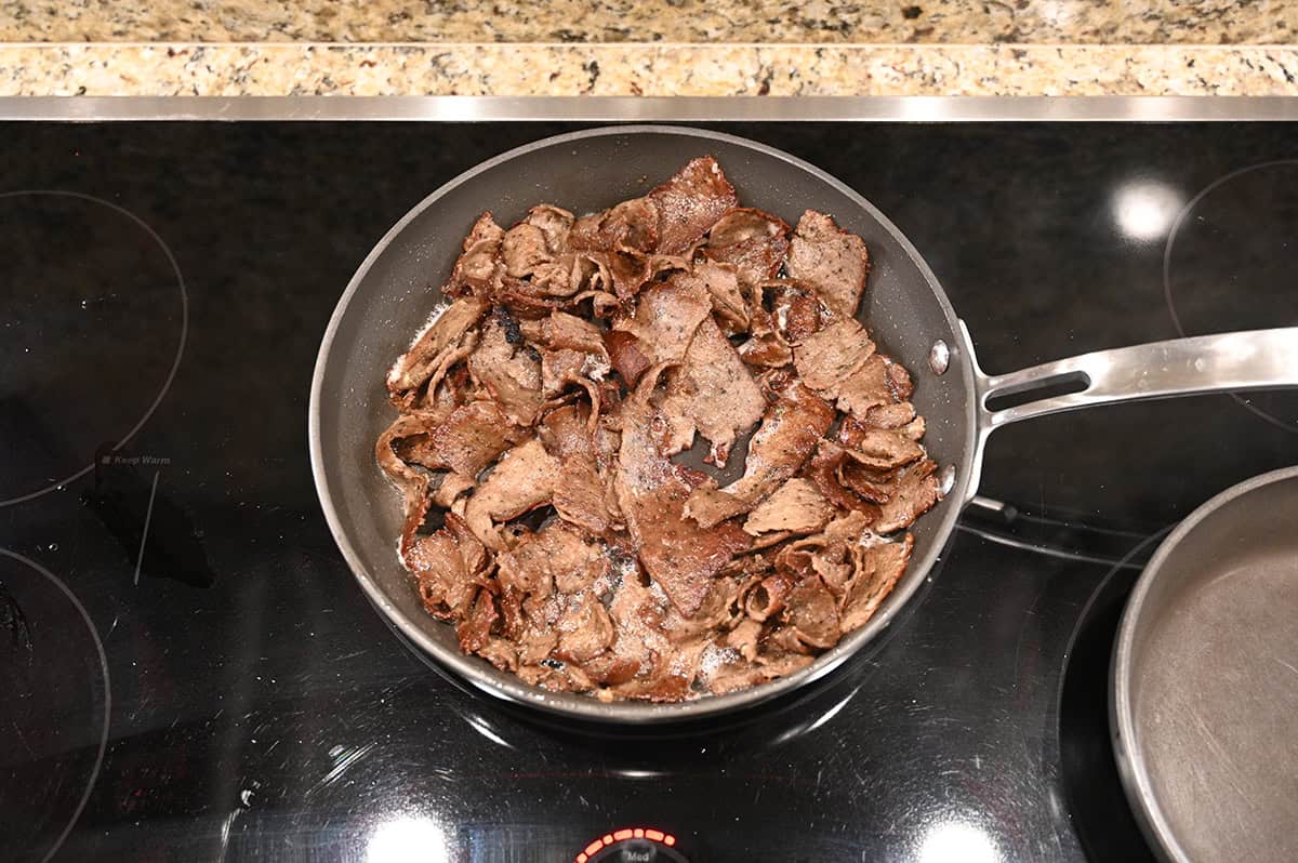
So how far away from us is the hanging hole in handle in this picture? 715 millimetres
What's the camera's distance to the pan rim at pixel (x=578, y=700)? 605 millimetres
How far away does the point at (x=380, y=452) sit from the point where this was shot? 688 millimetres
Along the viewing direction, how far away is the browned meat slice at pixel (x=666, y=518)? 673 millimetres
How far away from the viewer does the point at (x=830, y=416) sit? 709 millimetres
